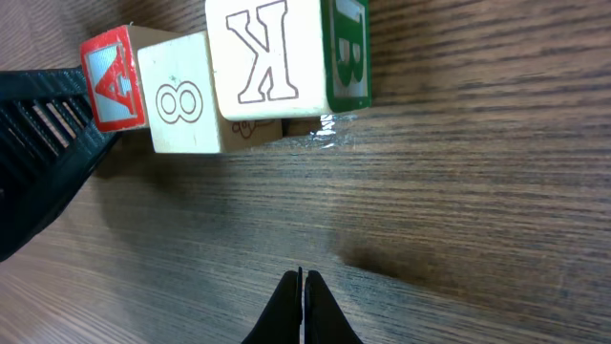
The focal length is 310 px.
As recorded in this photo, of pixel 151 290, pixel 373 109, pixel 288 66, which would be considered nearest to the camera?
pixel 288 66

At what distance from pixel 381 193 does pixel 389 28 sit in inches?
1.77

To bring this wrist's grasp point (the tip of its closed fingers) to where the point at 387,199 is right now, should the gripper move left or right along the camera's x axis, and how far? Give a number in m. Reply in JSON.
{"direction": "right", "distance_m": 0.025}

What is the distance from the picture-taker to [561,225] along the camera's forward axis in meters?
0.07

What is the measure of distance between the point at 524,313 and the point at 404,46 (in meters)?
0.08

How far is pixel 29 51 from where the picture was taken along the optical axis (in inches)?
7.14

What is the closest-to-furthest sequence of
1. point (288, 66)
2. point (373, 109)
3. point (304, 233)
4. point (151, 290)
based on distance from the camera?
point (288, 66)
point (373, 109)
point (304, 233)
point (151, 290)

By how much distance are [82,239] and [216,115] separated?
187mm

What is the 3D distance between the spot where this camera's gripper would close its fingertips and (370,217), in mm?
30

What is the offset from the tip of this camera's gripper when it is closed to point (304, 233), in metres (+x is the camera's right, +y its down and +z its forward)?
(0.001, -0.013, 0.014)

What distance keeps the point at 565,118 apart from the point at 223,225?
0.377ft

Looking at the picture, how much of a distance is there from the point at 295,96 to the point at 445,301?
7.2 centimetres

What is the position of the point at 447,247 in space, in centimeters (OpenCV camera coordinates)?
(4.0, 2.1, 8.5)

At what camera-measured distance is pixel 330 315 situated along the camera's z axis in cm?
6.5

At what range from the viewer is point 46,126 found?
0.375ft

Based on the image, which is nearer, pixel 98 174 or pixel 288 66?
pixel 288 66

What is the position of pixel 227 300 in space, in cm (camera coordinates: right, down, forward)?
(-3.4, 5.9, 14.0)

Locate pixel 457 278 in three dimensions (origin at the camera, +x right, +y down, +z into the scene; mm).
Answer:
(43, 30, 86)

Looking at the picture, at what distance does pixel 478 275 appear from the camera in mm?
83

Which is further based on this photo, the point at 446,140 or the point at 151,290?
the point at 151,290

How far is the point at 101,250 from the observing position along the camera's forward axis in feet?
0.63

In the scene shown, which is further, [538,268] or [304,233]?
[304,233]

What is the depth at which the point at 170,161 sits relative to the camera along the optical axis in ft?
0.45

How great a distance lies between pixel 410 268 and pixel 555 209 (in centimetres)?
3.9

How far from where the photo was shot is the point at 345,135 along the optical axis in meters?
0.09

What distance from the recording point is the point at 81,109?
0.384ft

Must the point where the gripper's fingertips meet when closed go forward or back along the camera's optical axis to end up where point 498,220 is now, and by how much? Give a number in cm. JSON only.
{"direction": "back", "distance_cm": 1.8}
